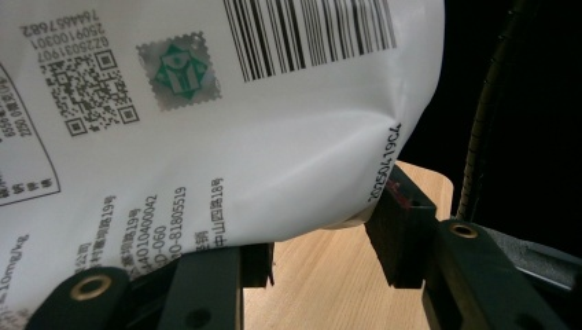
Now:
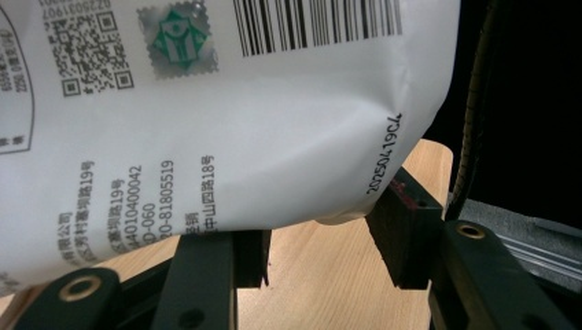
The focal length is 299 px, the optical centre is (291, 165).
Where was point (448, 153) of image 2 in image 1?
[448, 185]
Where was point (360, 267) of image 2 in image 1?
[360, 308]
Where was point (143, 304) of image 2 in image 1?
on the gripper
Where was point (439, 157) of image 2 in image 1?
[440, 188]
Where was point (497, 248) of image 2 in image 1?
on the gripper
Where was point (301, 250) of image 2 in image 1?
[299, 288]
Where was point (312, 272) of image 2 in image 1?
[310, 313]
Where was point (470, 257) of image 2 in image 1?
on the gripper
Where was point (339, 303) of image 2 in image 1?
out of view
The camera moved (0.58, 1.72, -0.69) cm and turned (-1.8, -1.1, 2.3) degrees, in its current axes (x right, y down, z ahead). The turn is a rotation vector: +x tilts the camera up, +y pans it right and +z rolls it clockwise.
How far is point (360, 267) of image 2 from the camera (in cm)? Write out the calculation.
Same point in image 1: (360, 308)
Lens distortion: small
Without the rotation = (360, 308) rotated by (1.8, 1.1, -2.3) degrees = (370, 294)
Parallax in y = 294 - 267 = 27 px
Pixels from centre = 294 - 165 = 129 px
Depth = (focal length × move down - pixels from centre × move ahead) / parallax = (299 × 1.72 - 129 × (-0.69)) / 27 = (514.28 - (-89.01)) / 27 = 603.29 / 27 = 22.3 cm
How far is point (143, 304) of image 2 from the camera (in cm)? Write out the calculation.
Same point in image 1: it moves with the camera, so can't triangulate
Estimated depth ≈ 6.0 cm
